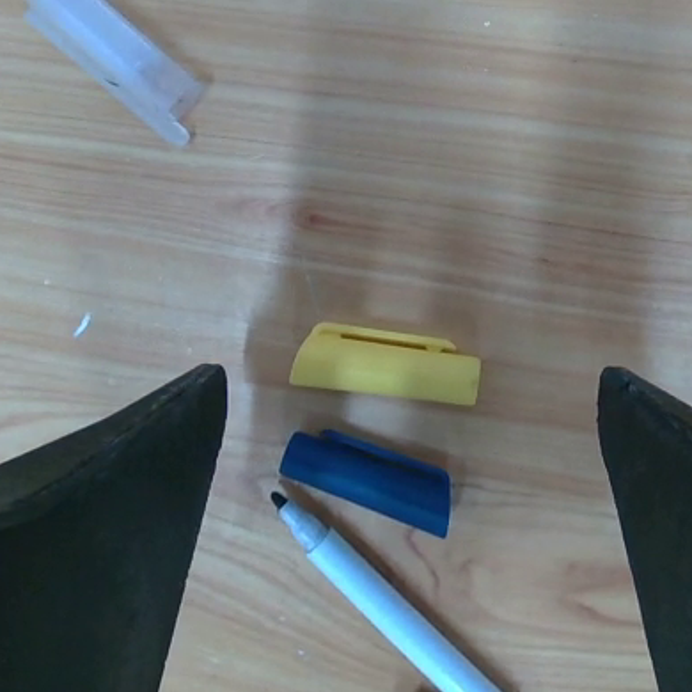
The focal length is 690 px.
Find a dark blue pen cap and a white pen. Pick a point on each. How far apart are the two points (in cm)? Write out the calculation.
Dark blue pen cap: pixel (394, 485), depth ≈ 15.9 cm
White pen: pixel (362, 586), depth ≈ 16.6 cm
Offset in the image plane ≈ 2.8 cm
Depth offset = 16.6 − 15.9 = 0.7 cm
Straight-line distance = √(offset in the image plane² + depth offset²) = √(2.8² + 0.7²) = 2.9 cm
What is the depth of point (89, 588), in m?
0.088
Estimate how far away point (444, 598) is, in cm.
17.3
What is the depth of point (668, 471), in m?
0.110
